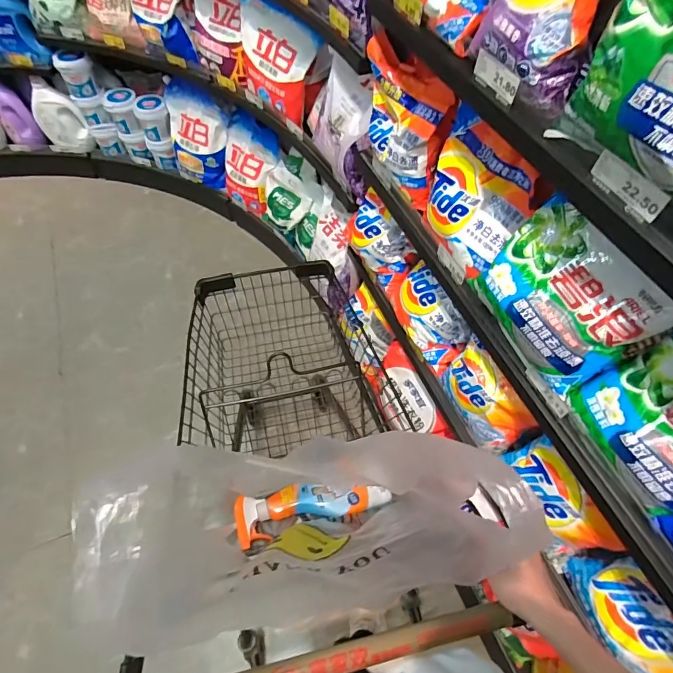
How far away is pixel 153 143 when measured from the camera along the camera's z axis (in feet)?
6.424

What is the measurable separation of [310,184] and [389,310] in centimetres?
74.9

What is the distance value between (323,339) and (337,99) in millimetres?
633

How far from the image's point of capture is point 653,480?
21.19 inches

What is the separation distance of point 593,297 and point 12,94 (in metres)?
2.570

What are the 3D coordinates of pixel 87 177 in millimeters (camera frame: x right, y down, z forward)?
(-1379, -882, 2281)

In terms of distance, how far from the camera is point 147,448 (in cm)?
148.9

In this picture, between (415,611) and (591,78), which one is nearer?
(591,78)

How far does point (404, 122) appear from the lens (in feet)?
2.751

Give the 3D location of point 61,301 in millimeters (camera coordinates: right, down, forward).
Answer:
(-1178, -149, 1763)

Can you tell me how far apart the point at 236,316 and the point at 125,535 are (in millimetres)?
849

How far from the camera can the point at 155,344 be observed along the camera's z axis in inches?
66.40

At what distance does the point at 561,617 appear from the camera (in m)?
0.424

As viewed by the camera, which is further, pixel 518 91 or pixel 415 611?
pixel 415 611

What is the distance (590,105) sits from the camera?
1.414 feet

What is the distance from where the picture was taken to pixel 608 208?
458mm

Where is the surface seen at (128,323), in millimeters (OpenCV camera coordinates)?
(-871, -56, 1728)

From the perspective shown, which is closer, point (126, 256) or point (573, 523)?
point (573, 523)

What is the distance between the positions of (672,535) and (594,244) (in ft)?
1.273

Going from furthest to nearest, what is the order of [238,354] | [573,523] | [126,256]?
[126,256]
[238,354]
[573,523]

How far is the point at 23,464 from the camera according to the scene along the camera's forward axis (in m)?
1.452

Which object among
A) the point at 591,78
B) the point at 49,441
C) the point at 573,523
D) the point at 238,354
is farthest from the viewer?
the point at 49,441

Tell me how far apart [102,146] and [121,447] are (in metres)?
1.538
